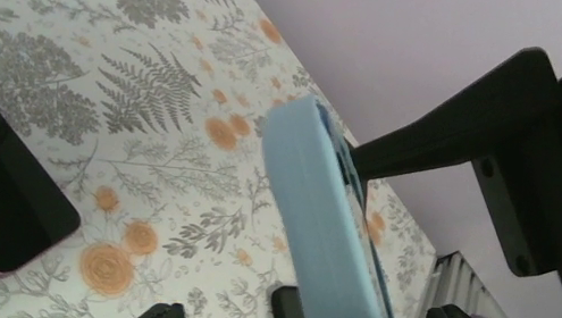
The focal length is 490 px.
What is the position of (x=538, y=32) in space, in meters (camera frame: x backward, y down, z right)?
(-0.682, -0.181, 0.368)

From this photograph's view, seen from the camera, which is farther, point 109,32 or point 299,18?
point 299,18

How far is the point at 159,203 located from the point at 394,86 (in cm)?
49.5

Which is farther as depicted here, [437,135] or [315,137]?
[437,135]

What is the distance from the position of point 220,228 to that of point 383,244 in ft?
0.938

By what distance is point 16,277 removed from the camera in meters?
0.299

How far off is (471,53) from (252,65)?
334mm

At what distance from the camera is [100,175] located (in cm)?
38.5

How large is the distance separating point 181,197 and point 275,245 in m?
0.113

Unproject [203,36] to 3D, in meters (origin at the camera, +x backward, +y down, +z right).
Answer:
(-0.605, -0.150, -0.094)

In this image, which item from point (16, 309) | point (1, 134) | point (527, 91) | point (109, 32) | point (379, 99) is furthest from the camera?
point (379, 99)

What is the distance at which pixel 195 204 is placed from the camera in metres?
0.443

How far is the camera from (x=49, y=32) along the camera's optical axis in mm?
424

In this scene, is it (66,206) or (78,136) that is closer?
(66,206)

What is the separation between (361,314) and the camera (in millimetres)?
80

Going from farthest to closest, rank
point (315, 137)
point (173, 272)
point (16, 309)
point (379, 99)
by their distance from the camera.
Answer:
point (379, 99), point (173, 272), point (16, 309), point (315, 137)

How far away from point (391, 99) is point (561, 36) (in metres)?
0.259

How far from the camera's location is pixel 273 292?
454 mm

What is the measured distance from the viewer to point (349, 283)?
8.1cm

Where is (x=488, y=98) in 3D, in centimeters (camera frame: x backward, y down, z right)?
(-15.1, -1.9, 6.5)

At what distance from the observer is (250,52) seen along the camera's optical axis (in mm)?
673

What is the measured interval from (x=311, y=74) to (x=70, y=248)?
574 mm

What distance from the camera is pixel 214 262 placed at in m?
0.421
